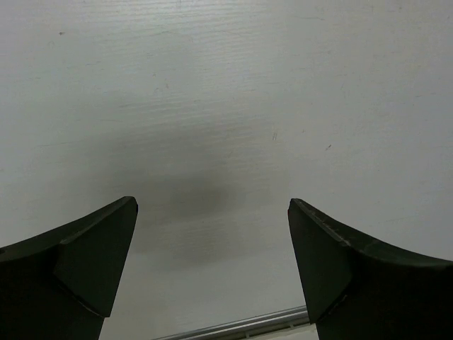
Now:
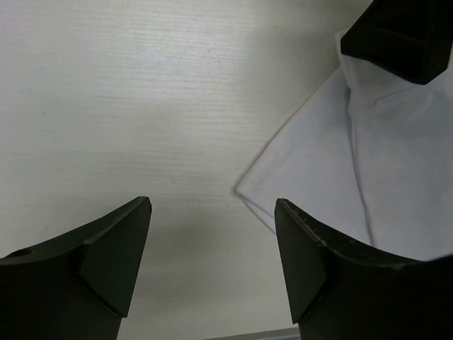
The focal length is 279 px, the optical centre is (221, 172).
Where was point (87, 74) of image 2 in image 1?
[31, 126]
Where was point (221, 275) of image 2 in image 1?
[207, 280]
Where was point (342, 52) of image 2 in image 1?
moved
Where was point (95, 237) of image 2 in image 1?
on the gripper
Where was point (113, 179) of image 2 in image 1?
hidden
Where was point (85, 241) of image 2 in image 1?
on the gripper
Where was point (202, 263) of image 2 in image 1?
[187, 273]
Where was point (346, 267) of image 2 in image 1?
on the gripper
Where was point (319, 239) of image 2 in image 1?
on the gripper
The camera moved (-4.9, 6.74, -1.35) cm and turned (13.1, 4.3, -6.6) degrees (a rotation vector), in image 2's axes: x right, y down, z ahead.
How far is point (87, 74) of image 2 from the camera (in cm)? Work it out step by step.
In image 1: (31, 126)
Lens distortion: small
Corrected for the turn = (31, 126) rotated by (-13.1, -4.3, 6.6) degrees = (6, 166)
Shift in y = 166 - 74 = 92 px
Pixels from centre = 166 - 172 = -6 px
Depth = (focal length · move down - pixels from centre · move ahead) / shift = (279 · 6.74 - (-6) · (-1.35)) / 92 = (1880.46 - 8.1) / 92 = 1872.36 / 92 = 20.4 cm
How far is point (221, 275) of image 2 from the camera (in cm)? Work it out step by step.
In image 1: (207, 280)
Lens distortion: small
Corrected for the turn = (207, 280) rotated by (-13.1, -4.3, 6.6) degrees = (165, 359)
Shift in y = 359 - 275 = 84 px
Pixels from centre = 359 - 172 = 187 px
Depth = (focal length · move down - pixels from centre · move ahead) / shift = (279 · 6.74 - 187 · (-1.35)) / 84 = (1880.46 - (-252.45)) / 84 = 2132.91 / 84 = 25.4 cm
